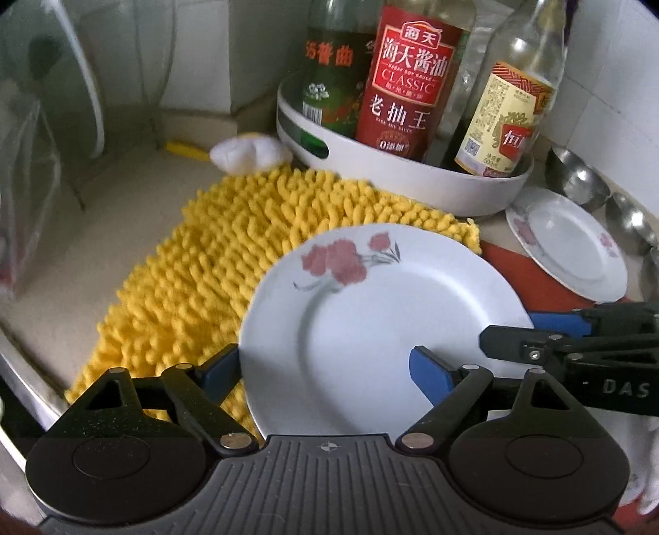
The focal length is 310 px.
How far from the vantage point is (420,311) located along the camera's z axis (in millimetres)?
168

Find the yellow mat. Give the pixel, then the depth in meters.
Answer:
(230, 264), 0.190 meters

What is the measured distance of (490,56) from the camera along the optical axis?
0.157 m

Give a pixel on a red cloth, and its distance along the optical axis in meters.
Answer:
[519,271], 0.232 meters

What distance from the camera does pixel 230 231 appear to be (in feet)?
0.671

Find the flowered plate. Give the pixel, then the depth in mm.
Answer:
(382, 329), 160 mm

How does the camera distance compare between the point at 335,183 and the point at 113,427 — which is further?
the point at 335,183

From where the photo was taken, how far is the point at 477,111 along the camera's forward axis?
193mm

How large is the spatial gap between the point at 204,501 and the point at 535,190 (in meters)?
0.409

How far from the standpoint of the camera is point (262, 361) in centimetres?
13.5

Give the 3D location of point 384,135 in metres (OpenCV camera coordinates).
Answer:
(0.042, -0.104, 0.205)

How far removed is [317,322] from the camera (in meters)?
0.158

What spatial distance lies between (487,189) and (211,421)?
0.808 feet

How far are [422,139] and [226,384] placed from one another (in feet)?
0.667

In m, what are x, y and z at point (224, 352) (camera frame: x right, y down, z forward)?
(-0.045, 0.032, 0.126)

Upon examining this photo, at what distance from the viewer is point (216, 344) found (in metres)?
0.158

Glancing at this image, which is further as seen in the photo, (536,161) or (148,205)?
(536,161)

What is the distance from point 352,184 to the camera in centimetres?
22.9

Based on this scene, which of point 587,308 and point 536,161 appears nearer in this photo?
point 587,308

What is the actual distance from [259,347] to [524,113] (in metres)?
0.236
